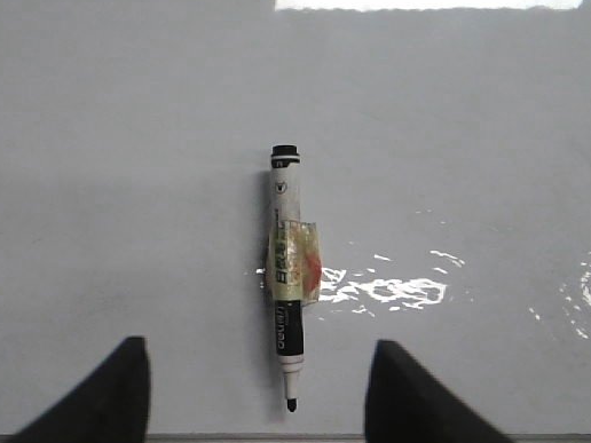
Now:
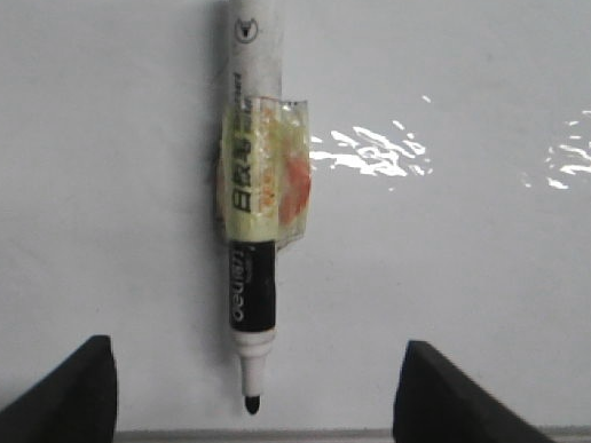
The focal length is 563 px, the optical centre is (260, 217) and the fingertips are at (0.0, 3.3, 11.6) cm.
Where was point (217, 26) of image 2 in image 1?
[264, 185]
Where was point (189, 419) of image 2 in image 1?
[251, 426]
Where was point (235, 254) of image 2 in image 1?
[278, 308]
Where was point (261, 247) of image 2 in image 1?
[294, 303]
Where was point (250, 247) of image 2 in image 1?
[287, 303]
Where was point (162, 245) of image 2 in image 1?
[233, 311]
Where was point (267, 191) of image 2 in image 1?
[295, 271]
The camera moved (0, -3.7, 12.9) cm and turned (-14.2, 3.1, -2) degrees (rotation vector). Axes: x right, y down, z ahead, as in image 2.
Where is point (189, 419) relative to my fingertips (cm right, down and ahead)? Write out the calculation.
Same point in image 1: (251, 426)
Lens distortion: small
Without the rotation = (251, 426) rotated by (14.2, -3.1, 2) degrees = (217, 277)
Shift in y = 277 - 419 = -142 px
Pixels from centre = 277 - 217 = 60 px
Depth = (focal length * move down - pixels from centre * move ahead) / shift = (563 * (-3.7) - 60 * 12.9) / (-142) = (-2083.1 - 774) / (-142) = -2857.1 / (-142) = 20.1 cm
Right of the camera = (x - centre x) * depth / focal length = (189 - 260) * 20.1 / 563 = -2.5 cm
Down from the camera = (y - centre y) * depth / focal length = (419 - 217) * 20.1 / 563 = 7.2 cm
Offset = (right, down, depth) - fingertips = (-2.5, 7.2, 20.1) - (0.0, 3.3, 11.6) = (-2.5, 3.9, 8.5) cm
Is that point where the fingertips would close? no
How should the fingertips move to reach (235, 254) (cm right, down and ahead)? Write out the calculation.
Same point in image 1: (278, 308)
Lens distortion: small
Without the rotation = (278, 308) rotated by (14.2, -3.1, 2) degrees = (247, 168)
Shift in y = 168 - 254 = -86 px
Pixels from centre = 168 - 217 = -49 px
Depth = (focal length * move down - pixels from centre * move ahead) / shift = (563 * (-3.7) - (-49) * 12.9) / (-86) = (-2083.1 - (-632.1)) / (-86) = -1451 / (-86) = 16.9 cm
Right of the camera = (x - centre x) * depth / focal length = (235 - 260) * 16.9 / 563 = -0.8 cm
Down from the camera = (y - centre y) * depth / focal length = (254 - 217) * 16.9 / 563 = 1.1 cm
Offset = (right, down, depth) - fingertips = (-0.8, 1.1, 16.9) - (0.0, 3.3, 11.6) = (-0.8, -2.2, 5.3) cm
Is that point where the fingertips would close? no
